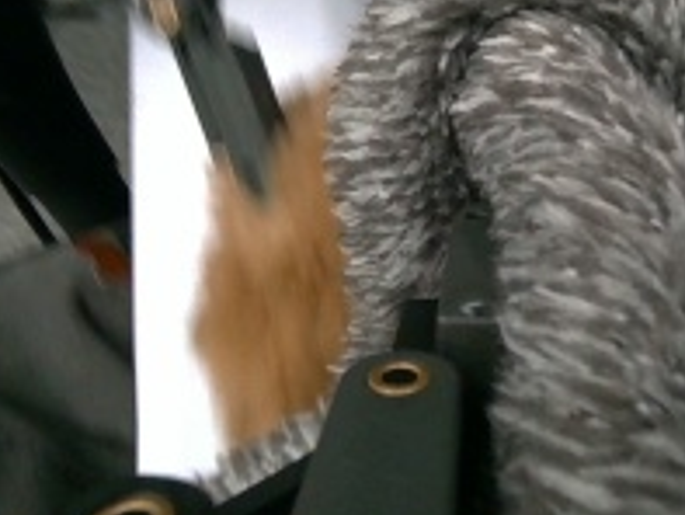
**what depth is the point @ 596,182 at**
About 7.5cm.

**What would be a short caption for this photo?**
Blurry close-up of grey and brown fur

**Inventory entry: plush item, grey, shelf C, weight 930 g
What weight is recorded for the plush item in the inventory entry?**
The recorded weight is 930 g.

**Which is closer to the camera if you compare the spot at pixel 300,175 and the spot at pixel 530,245?**
The spot at pixel 530,245.

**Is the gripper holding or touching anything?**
The dark gripper parts are right up against something furry, but the photo doesn't make clear whether it is gripped.

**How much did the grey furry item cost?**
Can't tell from the photo.

**i need the depth for the spot at pixel 627,464**
About 6.4cm.

**Let me check the distance from the spot at pixel 627,464 to the spot at pixel 530,245.**
About 2.4cm.

